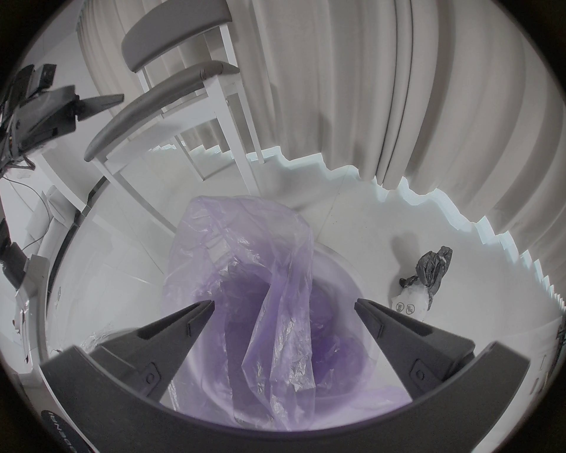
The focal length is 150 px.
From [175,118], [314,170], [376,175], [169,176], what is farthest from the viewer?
[169,176]

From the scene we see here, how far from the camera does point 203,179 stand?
0.743m

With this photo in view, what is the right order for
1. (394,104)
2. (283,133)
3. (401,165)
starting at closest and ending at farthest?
(394,104), (401,165), (283,133)

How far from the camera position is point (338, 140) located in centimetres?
47.6

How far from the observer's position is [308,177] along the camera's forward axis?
614 millimetres

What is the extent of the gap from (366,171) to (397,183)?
120mm

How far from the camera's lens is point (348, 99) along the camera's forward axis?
14.32 inches

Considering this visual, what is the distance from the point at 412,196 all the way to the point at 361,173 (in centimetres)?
23.2

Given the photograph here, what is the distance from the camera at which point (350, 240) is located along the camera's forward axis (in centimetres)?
43.5

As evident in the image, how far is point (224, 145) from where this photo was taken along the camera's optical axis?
2.625 feet

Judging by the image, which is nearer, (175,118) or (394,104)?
(175,118)

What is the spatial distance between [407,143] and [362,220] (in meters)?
0.275

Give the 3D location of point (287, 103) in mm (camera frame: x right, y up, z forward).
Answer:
(17, 441, 455)

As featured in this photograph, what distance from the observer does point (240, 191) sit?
63.2 centimetres

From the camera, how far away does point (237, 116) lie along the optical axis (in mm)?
582

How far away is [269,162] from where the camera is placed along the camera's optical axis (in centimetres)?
71.9

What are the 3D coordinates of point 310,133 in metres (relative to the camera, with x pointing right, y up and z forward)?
(0.114, 0.388, 0.567)

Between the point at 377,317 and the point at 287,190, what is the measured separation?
1.828 ft

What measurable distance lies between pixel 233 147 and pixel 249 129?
38.4 centimetres

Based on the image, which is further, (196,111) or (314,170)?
(314,170)

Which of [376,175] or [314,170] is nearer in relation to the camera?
[376,175]

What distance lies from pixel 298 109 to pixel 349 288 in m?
0.596

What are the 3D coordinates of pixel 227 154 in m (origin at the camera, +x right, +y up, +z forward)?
(-0.340, 0.450, 0.857)
